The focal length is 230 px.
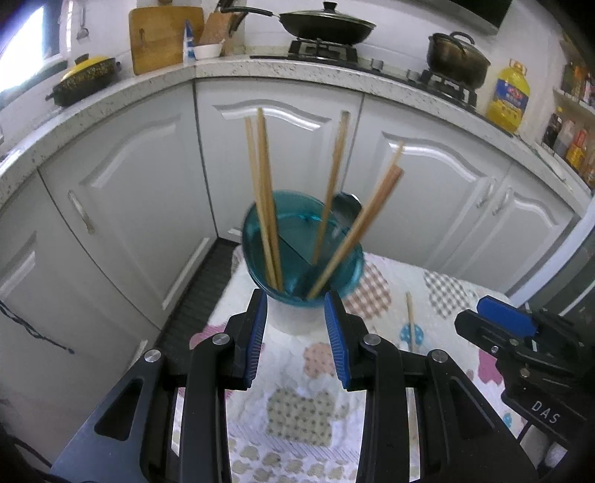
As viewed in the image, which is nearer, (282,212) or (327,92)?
(282,212)

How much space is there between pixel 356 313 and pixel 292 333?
0.098 m

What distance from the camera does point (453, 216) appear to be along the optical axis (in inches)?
22.19

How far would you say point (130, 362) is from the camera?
1.624 ft

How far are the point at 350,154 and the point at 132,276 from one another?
0.657m

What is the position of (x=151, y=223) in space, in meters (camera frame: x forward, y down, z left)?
(0.533, -0.053, 0.386)

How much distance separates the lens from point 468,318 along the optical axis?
0.112 m

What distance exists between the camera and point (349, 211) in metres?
0.230

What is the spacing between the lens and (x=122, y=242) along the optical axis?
43.6 cm

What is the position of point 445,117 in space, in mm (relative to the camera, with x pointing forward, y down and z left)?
(368, -278, -334)

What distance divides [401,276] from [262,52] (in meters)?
1.098

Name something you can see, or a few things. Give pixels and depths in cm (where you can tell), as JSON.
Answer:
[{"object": "dark floor mat", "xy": [200, 290], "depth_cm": 84.1}, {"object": "dark spoon", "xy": [347, 207], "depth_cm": 22.8}, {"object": "oil bottle", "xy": [507, 94]}, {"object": "patterned cloth", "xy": [301, 405], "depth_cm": 22.0}, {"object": "pot", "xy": [457, 55]}, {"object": "cutting board", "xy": [163, 37]}]

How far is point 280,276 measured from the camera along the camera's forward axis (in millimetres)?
261

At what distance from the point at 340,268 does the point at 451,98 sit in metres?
0.683

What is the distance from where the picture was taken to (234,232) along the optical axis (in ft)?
3.005

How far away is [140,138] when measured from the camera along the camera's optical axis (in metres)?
0.392

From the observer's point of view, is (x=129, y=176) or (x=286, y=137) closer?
(x=129, y=176)

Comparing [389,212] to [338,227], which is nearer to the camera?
[338,227]
